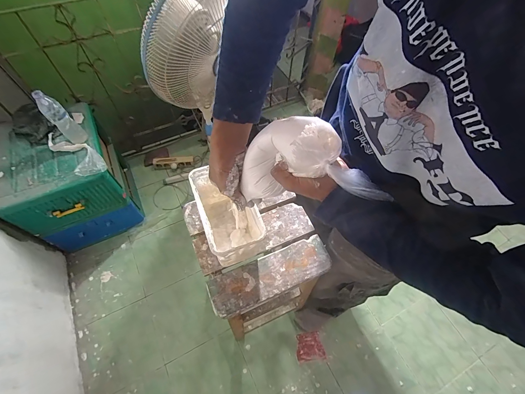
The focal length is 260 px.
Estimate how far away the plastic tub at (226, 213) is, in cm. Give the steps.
Opposite edges: (208, 166), (240, 262)
Real size ≈ 22.9 cm
Apparent size = √((240 − 208)² + (262 − 166)²) = 101 px
Distance = focal length × real size / apparent size = 260 × 22.9 / 101 = 59.0 cm
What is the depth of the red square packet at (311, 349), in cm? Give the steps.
Opposite edges: (311, 332), (311, 361)
Real size ≈ 12.7 cm
Apparent size = 361 − 332 = 29 px
Distance = focal length × real size / apparent size = 260 × 12.7 / 29 = 113.9 cm
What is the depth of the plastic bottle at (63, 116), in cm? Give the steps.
Opposite edges: (33, 91), (85, 142)
Real size ≈ 27.1 cm
Apparent size = √((85 − 33)² + (142 − 91)²) = 73 px
Distance = focal length × real size / apparent size = 260 × 27.1 / 73 = 96.5 cm
